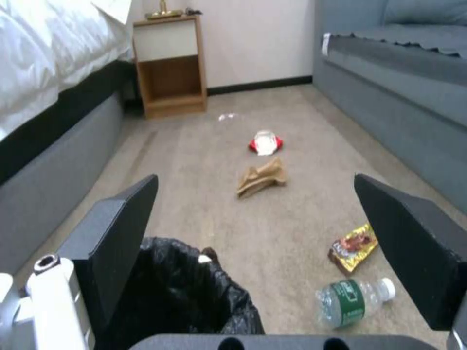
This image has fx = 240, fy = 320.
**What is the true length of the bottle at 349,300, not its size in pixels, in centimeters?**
16.4 cm.

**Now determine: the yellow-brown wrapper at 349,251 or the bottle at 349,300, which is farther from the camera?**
The yellow-brown wrapper.

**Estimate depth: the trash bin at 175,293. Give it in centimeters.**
26.7 cm.

